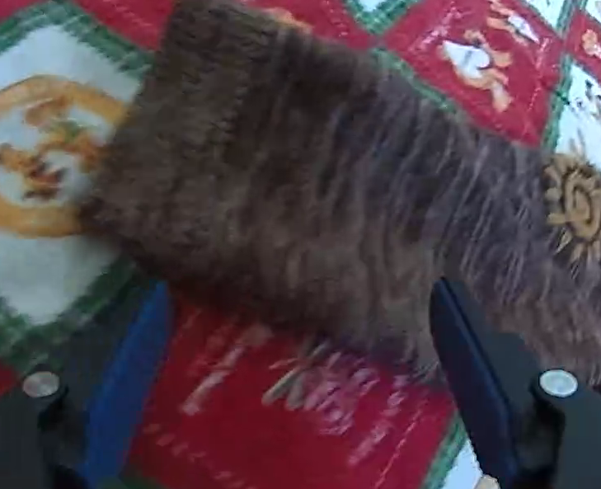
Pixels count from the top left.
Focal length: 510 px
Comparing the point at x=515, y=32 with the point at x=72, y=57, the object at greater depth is the point at x=515, y=32.
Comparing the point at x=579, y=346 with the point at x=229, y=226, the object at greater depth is the point at x=579, y=346.
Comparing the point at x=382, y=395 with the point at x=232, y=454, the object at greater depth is the point at x=382, y=395.
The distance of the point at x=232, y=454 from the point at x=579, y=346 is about thirteen centimetres.
